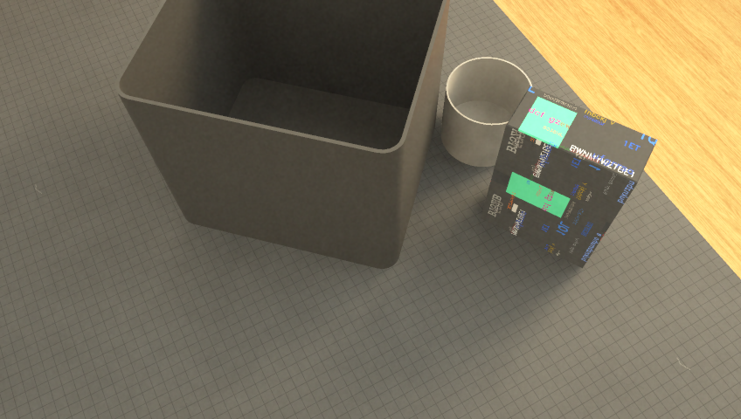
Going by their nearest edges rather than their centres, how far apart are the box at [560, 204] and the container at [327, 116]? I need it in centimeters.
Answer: 6
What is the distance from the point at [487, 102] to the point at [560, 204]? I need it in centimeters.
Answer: 16
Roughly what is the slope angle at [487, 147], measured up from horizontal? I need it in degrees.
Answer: 90
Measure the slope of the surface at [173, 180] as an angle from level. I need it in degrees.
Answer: 90
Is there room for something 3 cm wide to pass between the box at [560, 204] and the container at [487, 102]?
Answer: No
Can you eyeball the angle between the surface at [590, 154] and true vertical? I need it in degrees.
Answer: 89
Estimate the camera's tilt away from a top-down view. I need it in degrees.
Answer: 29
